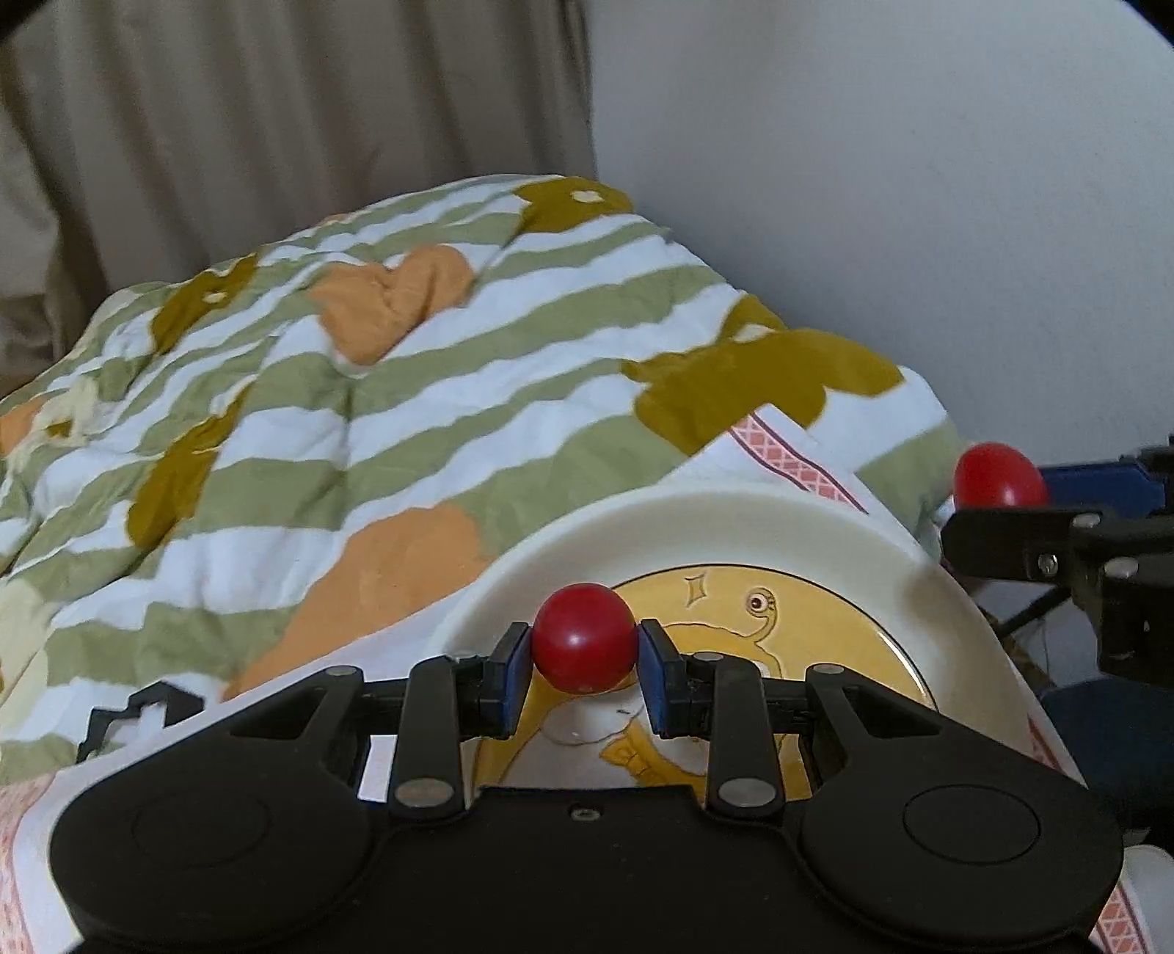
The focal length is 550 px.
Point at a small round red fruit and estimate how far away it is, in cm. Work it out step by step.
Pixel: (582, 637)
Endpoints: (584, 583), (584, 695)
Apparent size = 695 − 583 = 112 px
Physical size ≈ 3.0 cm
Distance = focal length × physical size ÷ apparent size = 550 × 3.0 ÷ 112 = 14.7 cm
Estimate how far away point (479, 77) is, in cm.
87.2
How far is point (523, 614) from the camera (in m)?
0.173
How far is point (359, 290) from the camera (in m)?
0.606
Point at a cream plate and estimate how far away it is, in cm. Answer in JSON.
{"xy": [733, 514], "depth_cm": 18.9}
